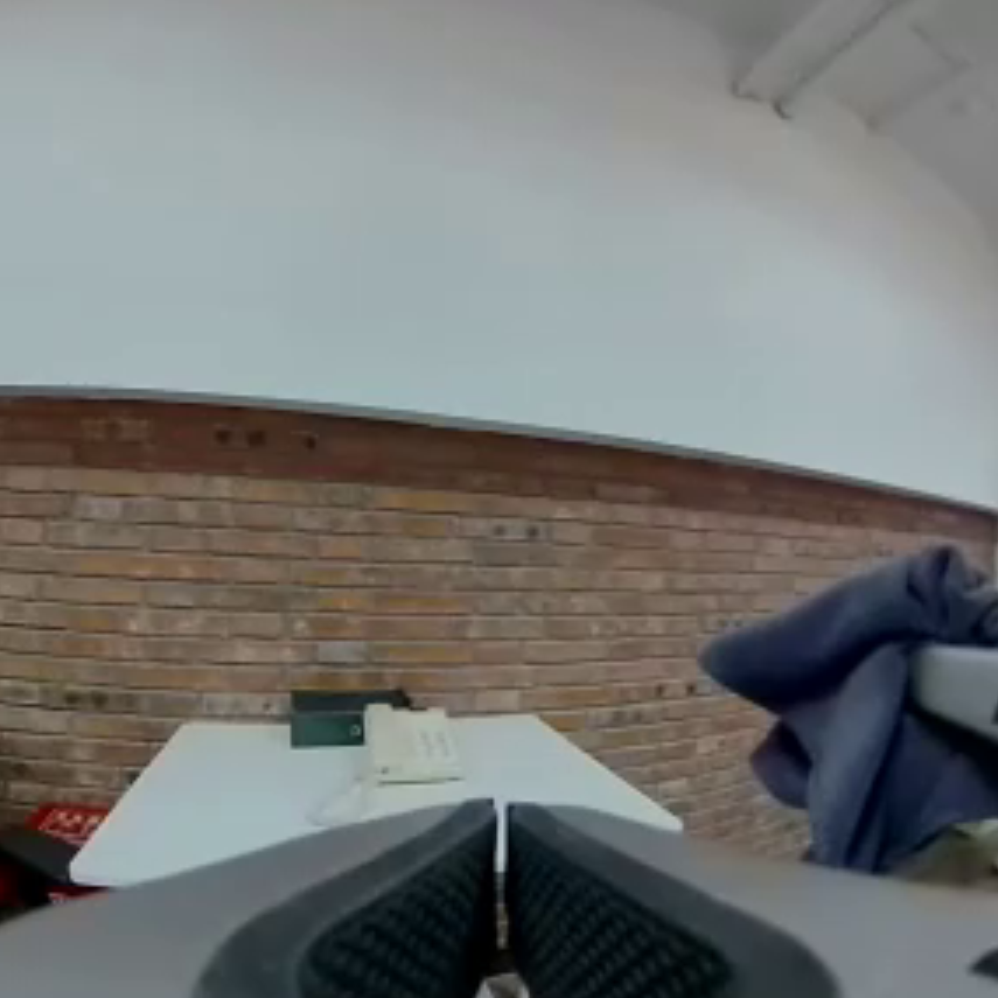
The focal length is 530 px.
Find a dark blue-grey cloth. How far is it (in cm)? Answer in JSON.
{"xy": [845, 751], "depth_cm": 16.6}
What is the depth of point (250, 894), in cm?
6.5
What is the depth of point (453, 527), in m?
1.238
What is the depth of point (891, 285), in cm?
164.8
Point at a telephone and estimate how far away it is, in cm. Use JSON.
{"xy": [411, 744], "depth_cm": 89.9}
